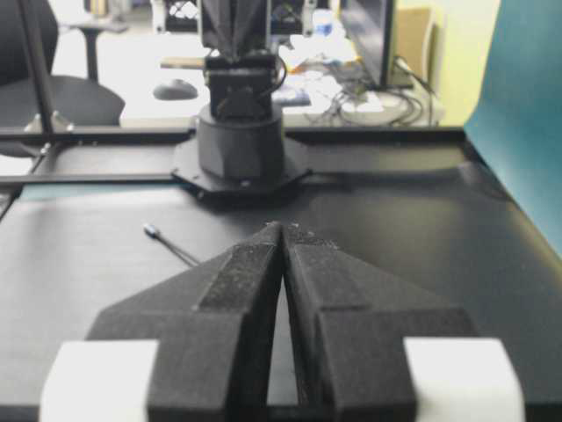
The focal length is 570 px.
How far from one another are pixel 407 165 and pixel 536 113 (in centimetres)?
17.4

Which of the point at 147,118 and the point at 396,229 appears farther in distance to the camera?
the point at 147,118

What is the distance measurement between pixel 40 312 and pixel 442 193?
458 millimetres

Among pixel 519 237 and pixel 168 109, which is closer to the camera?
pixel 519 237

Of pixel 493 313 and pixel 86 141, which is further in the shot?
pixel 86 141

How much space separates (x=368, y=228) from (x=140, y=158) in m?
0.336

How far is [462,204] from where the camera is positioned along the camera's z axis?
0.661 m

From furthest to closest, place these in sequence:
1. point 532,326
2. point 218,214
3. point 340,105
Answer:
point 340,105 → point 218,214 → point 532,326

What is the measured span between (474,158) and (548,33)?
208mm

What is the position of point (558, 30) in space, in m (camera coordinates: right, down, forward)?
(0.283, -0.190, 0.573)

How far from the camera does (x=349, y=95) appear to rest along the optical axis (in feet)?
3.437

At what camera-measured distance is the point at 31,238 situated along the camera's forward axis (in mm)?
612

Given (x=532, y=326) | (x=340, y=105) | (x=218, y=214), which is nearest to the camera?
(x=532, y=326)

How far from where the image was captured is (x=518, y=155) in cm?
67.0

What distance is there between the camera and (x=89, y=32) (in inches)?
69.15

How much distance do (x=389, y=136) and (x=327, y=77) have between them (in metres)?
0.368

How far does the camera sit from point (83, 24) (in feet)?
5.737

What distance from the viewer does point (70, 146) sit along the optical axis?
81.4 centimetres

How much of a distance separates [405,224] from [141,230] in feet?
0.944

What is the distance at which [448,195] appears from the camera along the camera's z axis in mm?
678

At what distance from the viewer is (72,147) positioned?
810 millimetres

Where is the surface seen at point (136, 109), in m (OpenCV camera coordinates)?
(-0.255, -0.198, 1.034)

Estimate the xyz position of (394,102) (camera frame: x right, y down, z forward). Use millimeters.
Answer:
(209, -208, 1018)
